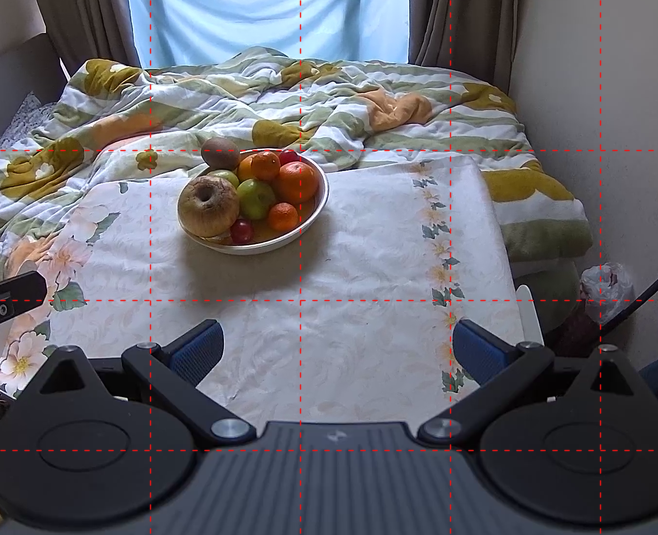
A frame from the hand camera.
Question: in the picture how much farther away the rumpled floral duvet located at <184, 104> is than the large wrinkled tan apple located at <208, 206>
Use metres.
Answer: 0.592

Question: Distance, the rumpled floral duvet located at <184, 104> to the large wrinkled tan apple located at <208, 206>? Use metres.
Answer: 0.795

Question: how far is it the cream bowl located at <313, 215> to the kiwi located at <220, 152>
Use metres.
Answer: 0.163

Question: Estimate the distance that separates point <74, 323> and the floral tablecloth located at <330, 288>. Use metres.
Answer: 0.325

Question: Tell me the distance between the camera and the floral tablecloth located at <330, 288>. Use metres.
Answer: 0.396

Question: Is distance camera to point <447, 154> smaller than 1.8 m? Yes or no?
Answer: Yes

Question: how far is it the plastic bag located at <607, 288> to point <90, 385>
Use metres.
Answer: 0.916

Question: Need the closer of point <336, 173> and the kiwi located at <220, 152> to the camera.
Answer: kiwi located at <220, 152>

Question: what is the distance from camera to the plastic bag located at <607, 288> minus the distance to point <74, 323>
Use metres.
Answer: 0.292

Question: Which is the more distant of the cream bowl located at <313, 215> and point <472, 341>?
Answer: cream bowl located at <313, 215>

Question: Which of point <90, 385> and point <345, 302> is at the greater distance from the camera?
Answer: point <345, 302>

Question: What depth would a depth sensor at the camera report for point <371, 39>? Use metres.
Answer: 1.391

